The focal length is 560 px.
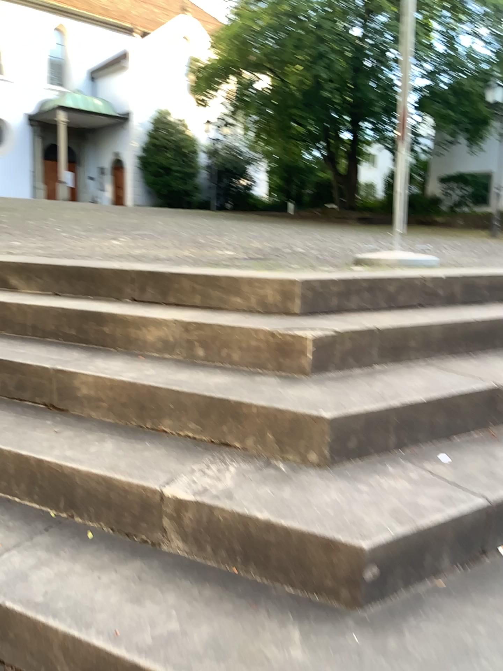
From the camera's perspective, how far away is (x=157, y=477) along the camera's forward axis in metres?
1.41

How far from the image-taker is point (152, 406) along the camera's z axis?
1744 millimetres

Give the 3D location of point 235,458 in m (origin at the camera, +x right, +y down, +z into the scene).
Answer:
(-0.04, 0.36, 1.54)

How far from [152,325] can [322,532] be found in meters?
1.18

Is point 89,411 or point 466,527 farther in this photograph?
point 89,411

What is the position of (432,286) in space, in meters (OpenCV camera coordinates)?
(0.87, -0.20, 2.68)

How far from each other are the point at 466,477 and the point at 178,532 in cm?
78

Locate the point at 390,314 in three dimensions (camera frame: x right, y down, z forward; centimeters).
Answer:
(58, -6, 235)

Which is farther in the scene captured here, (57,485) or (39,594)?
(57,485)

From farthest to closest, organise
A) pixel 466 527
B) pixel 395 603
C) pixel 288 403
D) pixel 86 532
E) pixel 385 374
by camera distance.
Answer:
pixel 385 374 → pixel 288 403 → pixel 86 532 → pixel 466 527 → pixel 395 603

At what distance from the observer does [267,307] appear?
7.45 ft

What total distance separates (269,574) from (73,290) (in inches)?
68.0

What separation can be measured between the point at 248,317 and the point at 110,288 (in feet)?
2.50

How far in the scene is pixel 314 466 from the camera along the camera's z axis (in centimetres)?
151

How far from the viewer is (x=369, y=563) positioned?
3.78ft

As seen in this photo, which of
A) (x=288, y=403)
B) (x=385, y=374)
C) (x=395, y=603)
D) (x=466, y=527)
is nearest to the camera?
(x=395, y=603)

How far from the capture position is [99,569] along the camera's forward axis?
126 cm

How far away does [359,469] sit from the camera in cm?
142

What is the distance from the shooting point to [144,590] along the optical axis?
1186 millimetres

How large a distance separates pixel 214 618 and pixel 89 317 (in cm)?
147

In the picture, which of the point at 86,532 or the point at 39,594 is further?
the point at 86,532

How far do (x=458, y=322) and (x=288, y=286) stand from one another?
80 cm

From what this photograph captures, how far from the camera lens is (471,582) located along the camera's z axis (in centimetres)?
126
